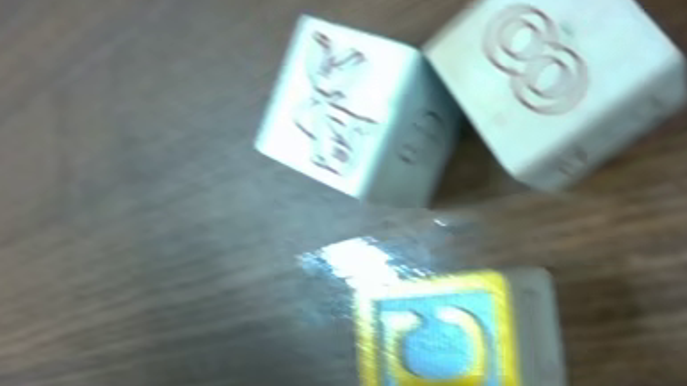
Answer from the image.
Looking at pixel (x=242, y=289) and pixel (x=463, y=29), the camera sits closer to pixel (x=463, y=29).
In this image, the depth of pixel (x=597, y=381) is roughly four inches.
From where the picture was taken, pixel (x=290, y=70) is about five inches away.
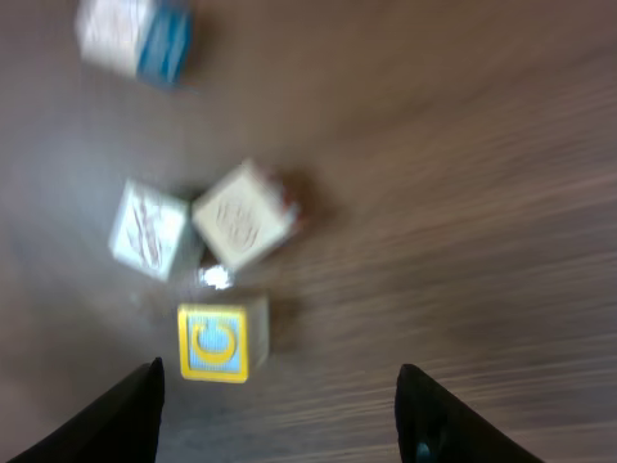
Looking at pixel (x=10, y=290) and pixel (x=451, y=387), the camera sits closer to pixel (x=451, y=387).
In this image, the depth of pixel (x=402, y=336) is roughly seven inches.
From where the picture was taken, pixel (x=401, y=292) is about seven inches away.
